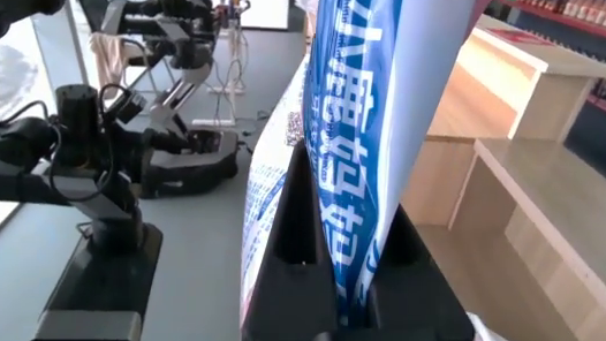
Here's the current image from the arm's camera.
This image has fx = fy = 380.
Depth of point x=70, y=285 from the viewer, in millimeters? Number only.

638

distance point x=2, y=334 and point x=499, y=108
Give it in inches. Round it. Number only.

76

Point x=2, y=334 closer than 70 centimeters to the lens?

No

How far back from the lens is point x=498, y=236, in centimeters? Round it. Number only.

95

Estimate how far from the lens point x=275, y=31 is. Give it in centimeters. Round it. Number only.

477

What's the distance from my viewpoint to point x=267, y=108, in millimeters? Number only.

2966

